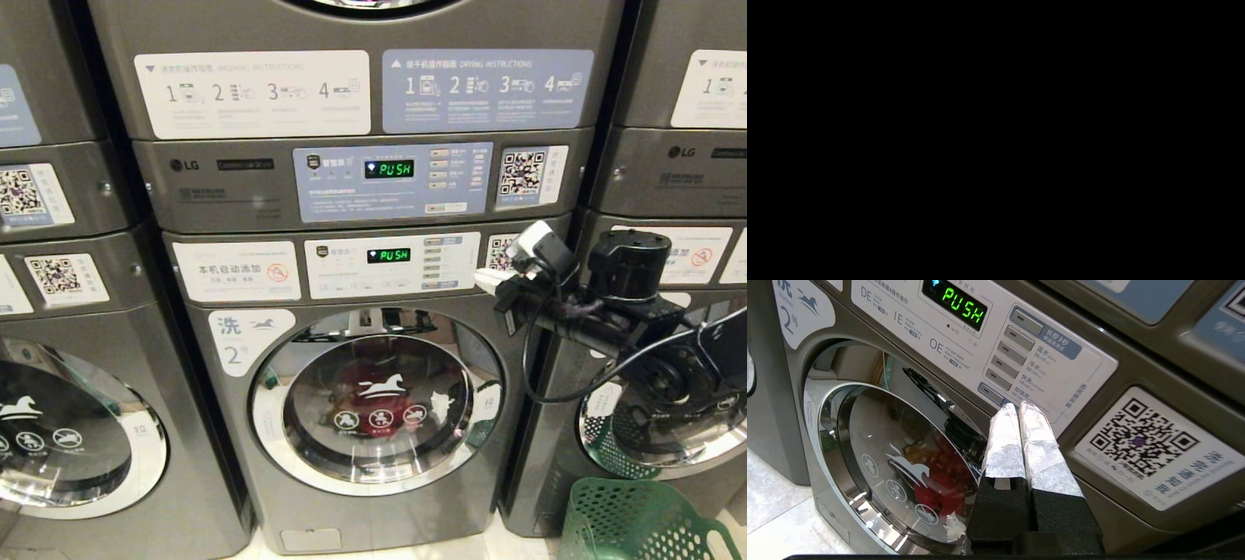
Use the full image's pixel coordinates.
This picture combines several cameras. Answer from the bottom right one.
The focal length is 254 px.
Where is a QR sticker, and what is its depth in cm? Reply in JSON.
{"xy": [1151, 447], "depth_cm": 20.8}
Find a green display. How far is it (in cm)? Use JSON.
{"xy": [959, 305], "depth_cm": 22.2}
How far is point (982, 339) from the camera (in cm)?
22.8
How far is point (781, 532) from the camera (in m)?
0.818
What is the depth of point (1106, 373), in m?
0.194
